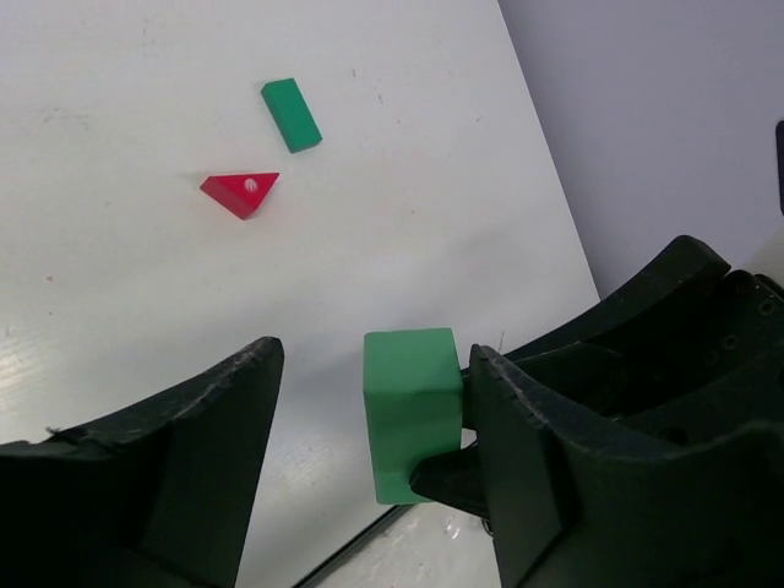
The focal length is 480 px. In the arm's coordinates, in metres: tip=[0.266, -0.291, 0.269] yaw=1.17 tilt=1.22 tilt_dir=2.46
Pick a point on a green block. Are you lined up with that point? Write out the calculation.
Green block: pixel (412, 385)
Where the gripper would land if lowered vertically: (366, 353)
Gap right in the picture: about 0.009 m
Gap up in the picture: about -0.010 m
Picture right, in the arm's axes = (cos(yaw), sin(yaw)) = (cos(1.17), sin(1.17)) = (0.390, 0.921)
Picture up, in the arm's axes = (-sin(yaw), cos(yaw)) = (-0.921, 0.390)
Move = gap right * picture right + gap up * picture up = 0.009 * (0.390, 0.921) + (-0.010) * (-0.921, 0.390) = (0.013, 0.004) m
Target = tip + move = (0.266, -0.291) + (0.013, 0.004) = (0.279, -0.287) m
Distance to move = sqrt(0.013^2 + 0.004^2) = 0.014 m
Lined up (within 0.02 m)? 0.014 < 0.02, so yes
